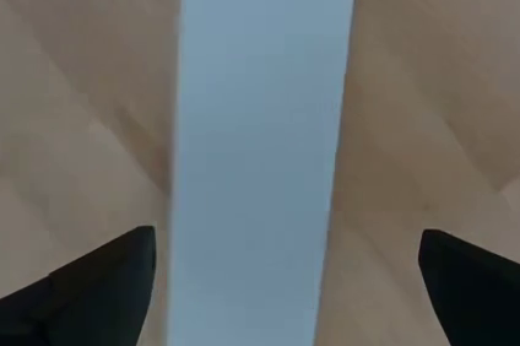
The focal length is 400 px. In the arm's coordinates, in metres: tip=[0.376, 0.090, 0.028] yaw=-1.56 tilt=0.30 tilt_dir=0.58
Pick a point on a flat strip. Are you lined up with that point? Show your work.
Flat strip: at (258, 151)
Going straight down, the gripper lands at: (290, 229)
Error right in the picture ≈ -0.010 m
Error up in the picture ≈ 0.025 m
Picture right, in the arm's axes = (cos(yaw), sin(yaw)) = (cos(-1.56), sin(-1.56)) = (0.011, -1.000)
Picture up, in the arm's axes = (-sin(yaw), cos(yaw)) = (1.000, 0.011)
Move = error right × picture right + error up × picture up = -0.010 × (0.011, -1.000) + 0.025 × (1.000, 0.011) = (0.025, 0.010) m
New position = tip + move = (0.376, 0.090) + (0.025, 0.010) = (0.401, 0.100) m
Length of the move = √(0.025² + 0.010²) = 0.027 m
Lined up (within 0.02 m)? 0.027 ≥ 0.02, so no
